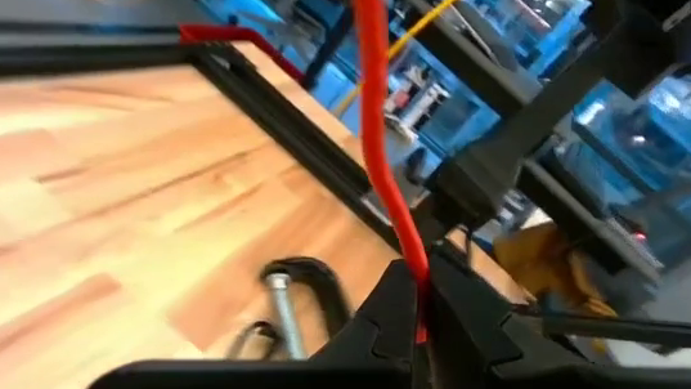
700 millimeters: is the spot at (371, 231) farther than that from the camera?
no
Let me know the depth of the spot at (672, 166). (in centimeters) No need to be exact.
294 centimeters
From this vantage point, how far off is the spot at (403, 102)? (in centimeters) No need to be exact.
330 centimeters
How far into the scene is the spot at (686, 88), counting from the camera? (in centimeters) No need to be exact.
278 centimeters
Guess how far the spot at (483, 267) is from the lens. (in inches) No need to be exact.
24 inches
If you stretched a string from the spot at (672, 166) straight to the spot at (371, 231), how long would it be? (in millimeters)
3428 millimeters
